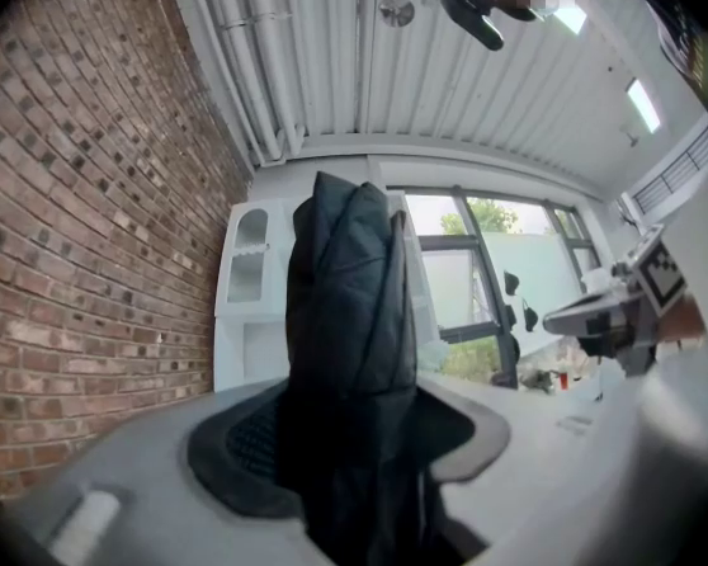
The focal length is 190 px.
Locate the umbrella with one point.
(x=348, y=366)
